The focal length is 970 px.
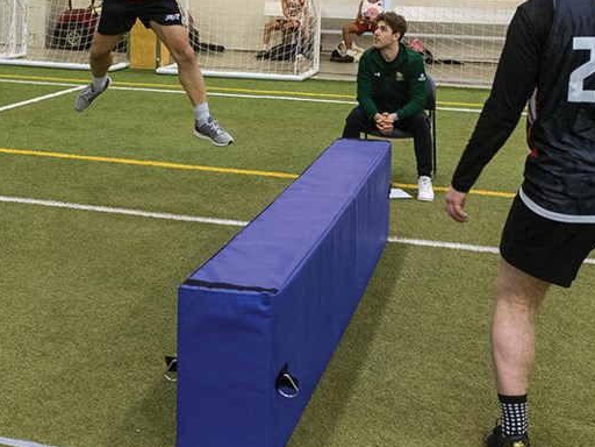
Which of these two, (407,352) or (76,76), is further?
(76,76)

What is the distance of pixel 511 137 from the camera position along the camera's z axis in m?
9.39

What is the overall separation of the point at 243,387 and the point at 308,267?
50 centimetres

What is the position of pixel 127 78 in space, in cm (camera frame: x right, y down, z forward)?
(-230, -196, 1314)

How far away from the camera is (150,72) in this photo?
45.6ft

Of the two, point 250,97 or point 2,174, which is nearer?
point 2,174

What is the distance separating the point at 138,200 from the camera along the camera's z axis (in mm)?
6552

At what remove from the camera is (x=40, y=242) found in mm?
5537

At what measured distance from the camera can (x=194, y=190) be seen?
6906mm

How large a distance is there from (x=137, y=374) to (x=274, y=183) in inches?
137

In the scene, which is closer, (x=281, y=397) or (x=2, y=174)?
(x=281, y=397)

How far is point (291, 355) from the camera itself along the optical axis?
3199 millimetres

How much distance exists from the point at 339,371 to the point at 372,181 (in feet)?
4.09

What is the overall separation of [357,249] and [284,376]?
4.50ft

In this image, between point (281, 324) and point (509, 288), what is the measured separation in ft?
2.40

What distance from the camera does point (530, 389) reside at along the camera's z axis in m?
3.70

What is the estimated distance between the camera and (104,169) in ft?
24.6

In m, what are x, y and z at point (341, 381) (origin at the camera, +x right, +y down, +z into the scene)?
(0.17, 0.60, 3.76)

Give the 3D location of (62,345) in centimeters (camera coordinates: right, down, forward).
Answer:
(-97, 50, 410)

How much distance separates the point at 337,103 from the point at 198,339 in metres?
8.28

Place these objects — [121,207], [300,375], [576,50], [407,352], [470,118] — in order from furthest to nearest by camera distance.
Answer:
[470,118], [121,207], [407,352], [300,375], [576,50]

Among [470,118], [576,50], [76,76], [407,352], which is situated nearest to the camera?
[576,50]

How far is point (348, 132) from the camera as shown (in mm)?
6917
